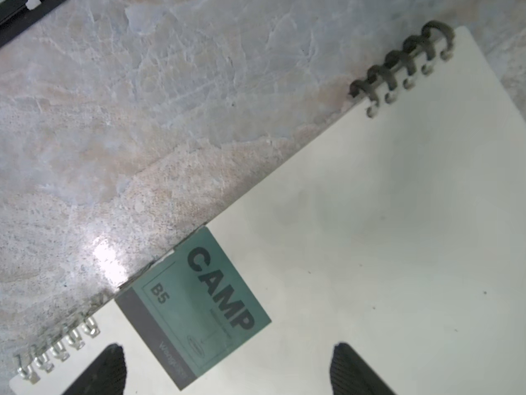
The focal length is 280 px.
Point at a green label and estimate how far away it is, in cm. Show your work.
Pixel: (191, 307)
Endpoints: (145, 342), (238, 273)
Size in pixels = √((238 - 145)² + (342 - 273)²) = 116 px
Real size ≈ 6.1 cm
Distance from the camera = focal length · real size / size in pixels = 280 · 6.1 / 116 = 14.7 cm
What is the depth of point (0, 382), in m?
0.155
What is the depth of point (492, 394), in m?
0.142
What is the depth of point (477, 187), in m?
0.137
